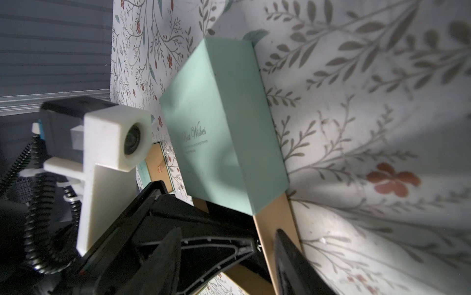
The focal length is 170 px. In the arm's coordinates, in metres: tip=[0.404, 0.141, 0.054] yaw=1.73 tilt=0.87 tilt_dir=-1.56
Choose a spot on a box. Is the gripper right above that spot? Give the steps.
Box: at (213, 100)
Spot straight below the gripper: (276, 203)
Gap right in the picture ≈ -0.020 m
Gap up in the picture ≈ 0.070 m
Picture right, in the arm's axes = (cos(yaw), sin(yaw)) = (cos(1.73), sin(1.73)) = (-0.159, 0.987)
Picture up, in the arm's axes = (-sin(yaw), cos(yaw)) = (-0.987, -0.159)
Move = gap right × picture right + gap up × picture up = -0.020 × (-0.159, 0.987) + 0.070 × (-0.987, -0.159) = (-0.066, -0.031) m
Target = tip + move = (0.404, 0.141) + (-0.066, -0.031) = (0.338, 0.110) m
Distance to move = √((-0.066)² + (-0.031)²) = 0.073 m
Lined up (within 0.02 m)? 0.073 ≥ 0.02, so no
